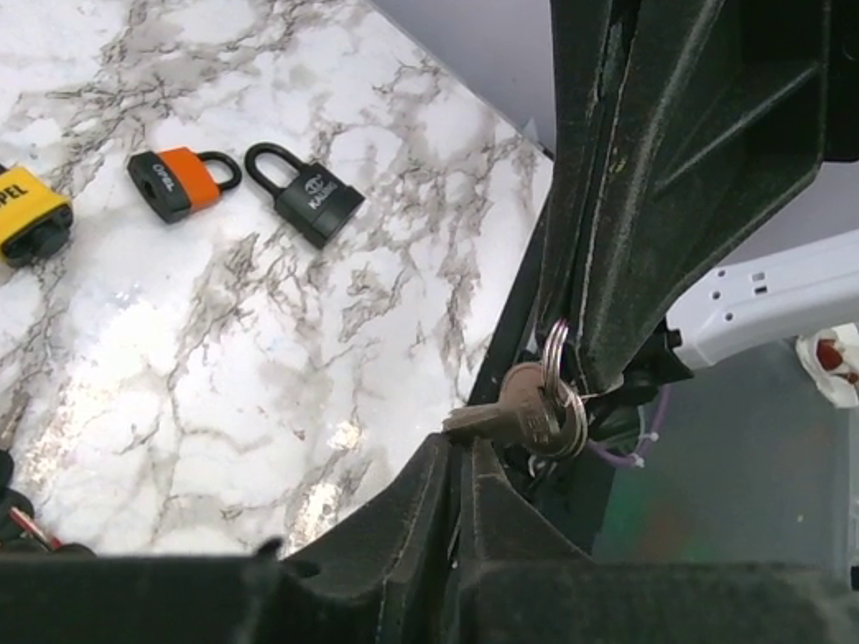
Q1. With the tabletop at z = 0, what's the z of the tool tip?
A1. 30.4 cm.

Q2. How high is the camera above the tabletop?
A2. 42.8 cm.

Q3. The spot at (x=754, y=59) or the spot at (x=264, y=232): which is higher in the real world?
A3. The spot at (x=754, y=59).

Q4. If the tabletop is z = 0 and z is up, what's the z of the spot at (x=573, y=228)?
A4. 35.8 cm.

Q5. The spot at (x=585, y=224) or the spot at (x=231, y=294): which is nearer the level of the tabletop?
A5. The spot at (x=231, y=294).

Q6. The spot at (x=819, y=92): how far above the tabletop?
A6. 38.4 cm.

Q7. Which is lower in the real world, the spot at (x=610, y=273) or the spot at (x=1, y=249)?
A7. The spot at (x=1, y=249).

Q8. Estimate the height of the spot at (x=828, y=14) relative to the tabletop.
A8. 39.3 cm.

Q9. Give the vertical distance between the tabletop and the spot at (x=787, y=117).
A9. 37.6 cm.

